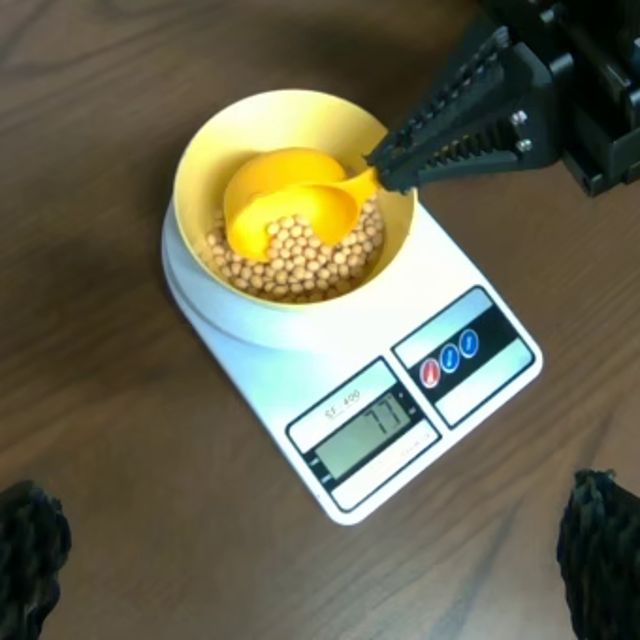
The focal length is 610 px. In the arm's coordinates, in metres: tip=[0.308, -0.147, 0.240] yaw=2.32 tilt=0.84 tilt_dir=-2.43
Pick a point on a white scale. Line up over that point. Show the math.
White scale: pixel (384, 377)
Spot straight below the gripper: (291, 540)
Gap right in the picture: about 0.048 m
Gap up in the picture: about 0.084 m
Picture right, in the arm's axes = (cos(yaw), sin(yaw)) = (cos(2.32), sin(2.32)) = (-0.681, 0.732)
Picture up, in the arm's axes = (-sin(yaw), cos(yaw)) = (-0.732, -0.681)
Move = gap right * picture right + gap up * picture up = 0.048 * (-0.681, 0.732) + 0.084 * (-0.732, -0.681) = (-0.094, -0.022) m
New position = tip + move = (0.308, -0.147) + (-0.094, -0.022) = (0.214, -0.169) m
Distance to move = sqrt((-0.094)^2 + (-0.022)^2) = 0.097 m
Already lined up (within 0.02 m)? 0.097 >= 0.02, so no
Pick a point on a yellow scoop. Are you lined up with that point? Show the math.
Yellow scoop: pixel (288, 181)
Spot straight below the gripper: (291, 540)
Gap right in the picture: about -0.007 m
Gap up in the picture: about 0.148 m
Picture right, in the arm's axes = (cos(yaw), sin(yaw)) = (cos(2.32), sin(2.32)) = (-0.681, 0.732)
Picture up, in the arm's axes = (-sin(yaw), cos(yaw)) = (-0.732, -0.681)
Move = gap right * picture right + gap up * picture up = -0.007 * (-0.681, 0.732) + 0.148 * (-0.732, -0.681) = (-0.104, -0.106) m
New position = tip + move = (0.308, -0.147) + (-0.104, -0.106) = (0.204, -0.253) m
Distance to move = sqrt((-0.104)^2 + (-0.106)^2) = 0.148 m
Lined up (within 0.02 m)? 0.148 >= 0.02, so no
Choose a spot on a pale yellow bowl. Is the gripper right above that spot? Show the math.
Pale yellow bowl: pixel (288, 119)
Spot straight below the gripper: (291, 540)
Gap right in the picture: about -0.009 m
Gap up in the picture: about 0.211 m
Picture right, in the arm's axes = (cos(yaw), sin(yaw)) = (cos(2.32), sin(2.32)) = (-0.681, 0.732)
Picture up, in the arm's axes = (-sin(yaw), cos(yaw)) = (-0.732, -0.681)
Move = gap right * picture right + gap up * picture up = -0.009 * (-0.681, 0.732) + 0.211 * (-0.732, -0.681) = (-0.148, -0.150) m
New position = tip + move = (0.308, -0.147) + (-0.148, -0.150) = (0.160, -0.297) m
Distance to move = sqrt((-0.148)^2 + (-0.150)^2) = 0.211 m
Lined up (within 0.02 m)? 0.211 >= 0.02, so no
